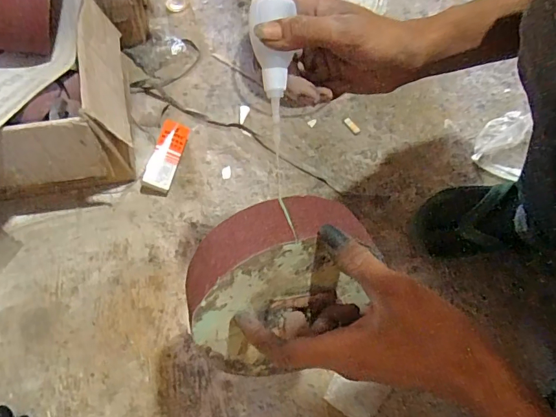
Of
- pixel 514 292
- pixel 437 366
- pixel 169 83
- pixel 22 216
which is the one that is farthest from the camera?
pixel 169 83

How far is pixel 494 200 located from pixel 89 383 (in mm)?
583

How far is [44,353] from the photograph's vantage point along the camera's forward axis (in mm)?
538

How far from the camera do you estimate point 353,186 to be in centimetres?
62.2

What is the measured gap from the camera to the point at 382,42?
0.279 metres

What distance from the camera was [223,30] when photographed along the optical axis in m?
0.735

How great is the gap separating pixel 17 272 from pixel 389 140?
0.581 metres

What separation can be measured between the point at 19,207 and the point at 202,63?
14.50 inches

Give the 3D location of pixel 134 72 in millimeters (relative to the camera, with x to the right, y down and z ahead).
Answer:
(-241, -227, 688)

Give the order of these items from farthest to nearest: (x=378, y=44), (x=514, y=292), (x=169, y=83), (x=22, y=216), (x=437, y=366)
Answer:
(x=169, y=83) > (x=22, y=216) > (x=514, y=292) > (x=378, y=44) > (x=437, y=366)

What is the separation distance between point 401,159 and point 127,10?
1.622ft

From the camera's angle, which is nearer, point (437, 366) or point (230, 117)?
point (437, 366)

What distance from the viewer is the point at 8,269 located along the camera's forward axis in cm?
57.8

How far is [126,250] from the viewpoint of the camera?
0.587 m

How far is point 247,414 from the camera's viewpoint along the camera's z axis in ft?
1.680

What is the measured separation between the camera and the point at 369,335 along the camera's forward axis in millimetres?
249

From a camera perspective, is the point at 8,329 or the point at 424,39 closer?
the point at 424,39

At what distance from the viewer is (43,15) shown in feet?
1.673

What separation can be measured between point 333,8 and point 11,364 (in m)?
0.571

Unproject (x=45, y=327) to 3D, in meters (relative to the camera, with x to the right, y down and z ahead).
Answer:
(-0.311, 0.160, 0.549)

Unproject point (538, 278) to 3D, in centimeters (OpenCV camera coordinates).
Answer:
(33.6, 9.1, 53.1)

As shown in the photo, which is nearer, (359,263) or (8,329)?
(359,263)

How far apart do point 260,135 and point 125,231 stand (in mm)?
251
